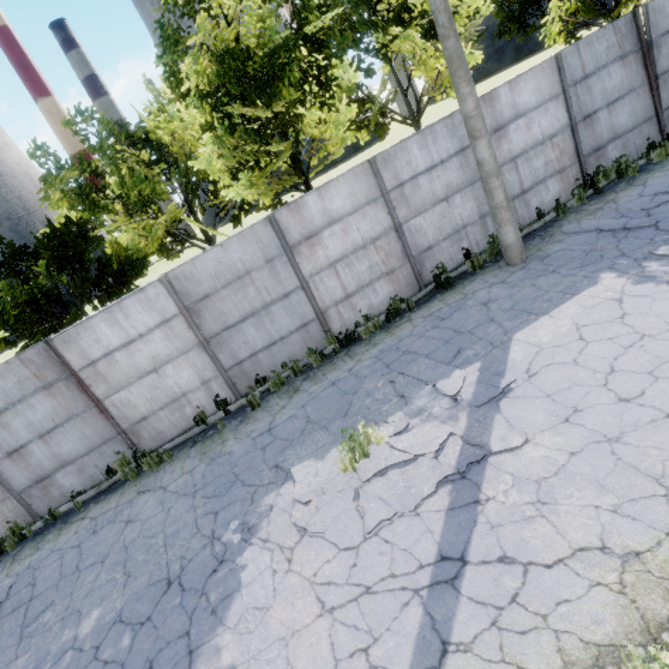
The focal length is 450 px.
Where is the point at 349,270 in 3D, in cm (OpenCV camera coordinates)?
(34, -164, 1190)

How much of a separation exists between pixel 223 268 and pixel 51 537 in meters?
7.30

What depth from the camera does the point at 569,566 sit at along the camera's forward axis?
185 inches

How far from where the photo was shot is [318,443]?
8.32 meters

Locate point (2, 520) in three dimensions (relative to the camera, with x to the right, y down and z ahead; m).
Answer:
(-8.16, 4.56, 10.25)

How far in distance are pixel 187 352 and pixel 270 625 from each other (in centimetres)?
685

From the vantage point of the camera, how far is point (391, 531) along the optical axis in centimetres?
596

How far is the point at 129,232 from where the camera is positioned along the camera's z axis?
15445 mm

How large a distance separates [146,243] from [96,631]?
13.1m

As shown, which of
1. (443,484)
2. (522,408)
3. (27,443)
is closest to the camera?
(443,484)

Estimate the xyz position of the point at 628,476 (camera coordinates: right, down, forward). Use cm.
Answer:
(331, 162, 534)

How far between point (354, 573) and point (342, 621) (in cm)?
61

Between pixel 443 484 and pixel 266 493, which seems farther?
pixel 266 493

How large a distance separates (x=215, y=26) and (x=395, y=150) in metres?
5.18

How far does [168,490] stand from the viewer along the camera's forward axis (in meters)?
9.21

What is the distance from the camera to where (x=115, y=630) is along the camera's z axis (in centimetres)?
636

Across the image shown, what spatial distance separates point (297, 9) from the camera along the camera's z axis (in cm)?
1112

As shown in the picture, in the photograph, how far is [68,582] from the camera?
7.86m

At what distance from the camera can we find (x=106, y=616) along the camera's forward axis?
22.0ft

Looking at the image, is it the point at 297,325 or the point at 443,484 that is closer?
the point at 443,484

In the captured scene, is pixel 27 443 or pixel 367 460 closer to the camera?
pixel 367 460

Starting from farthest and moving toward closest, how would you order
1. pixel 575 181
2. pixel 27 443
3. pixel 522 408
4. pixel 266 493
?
pixel 575 181
pixel 27 443
pixel 266 493
pixel 522 408

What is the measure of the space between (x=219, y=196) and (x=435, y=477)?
45.7ft
